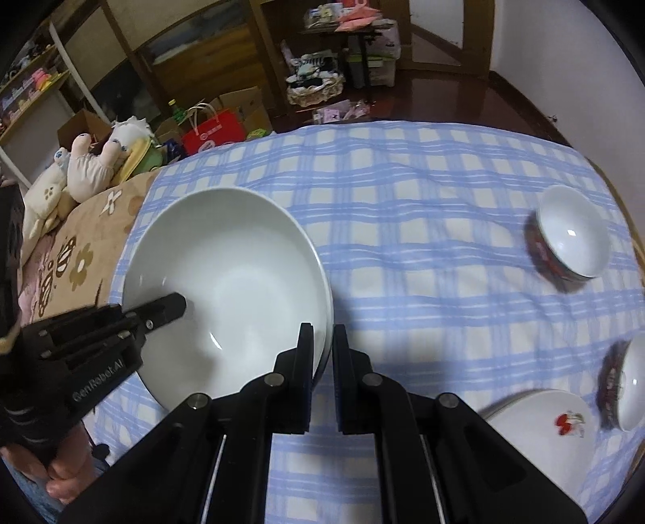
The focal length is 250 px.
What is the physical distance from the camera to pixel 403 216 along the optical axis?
0.247 metres

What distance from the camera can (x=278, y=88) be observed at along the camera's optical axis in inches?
39.96

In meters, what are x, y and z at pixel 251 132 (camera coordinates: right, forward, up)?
(-0.309, 0.942, 0.589)

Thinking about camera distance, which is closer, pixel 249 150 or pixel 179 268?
pixel 179 268

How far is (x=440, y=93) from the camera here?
1144mm

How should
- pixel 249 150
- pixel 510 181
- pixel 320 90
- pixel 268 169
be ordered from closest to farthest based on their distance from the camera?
pixel 510 181
pixel 268 169
pixel 249 150
pixel 320 90

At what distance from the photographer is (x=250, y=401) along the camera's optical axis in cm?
6.6

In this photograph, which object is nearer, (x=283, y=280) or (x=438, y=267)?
(x=283, y=280)

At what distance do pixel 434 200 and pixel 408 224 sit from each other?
0.045 meters

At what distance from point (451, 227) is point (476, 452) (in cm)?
22.1

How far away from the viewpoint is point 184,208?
0.134m

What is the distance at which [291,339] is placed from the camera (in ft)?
0.511

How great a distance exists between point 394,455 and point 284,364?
5.6 centimetres

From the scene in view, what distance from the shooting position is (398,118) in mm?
1038

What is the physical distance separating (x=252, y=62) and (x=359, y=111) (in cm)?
60.9

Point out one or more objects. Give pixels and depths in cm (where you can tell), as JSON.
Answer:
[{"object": "large white deep bowl", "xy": [234, 278], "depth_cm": 16.9}, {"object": "red paper bag", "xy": [214, 131], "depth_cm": 78.4}, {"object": "blue checked cloth", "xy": [423, 202], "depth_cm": 24.8}, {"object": "cherry design", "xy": [563, 427]}, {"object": "brown flowered blanket", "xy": [77, 258]}]

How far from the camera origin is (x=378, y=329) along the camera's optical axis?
0.203 metres

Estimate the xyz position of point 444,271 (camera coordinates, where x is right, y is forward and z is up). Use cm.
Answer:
(11.3, 20.9, -0.4)
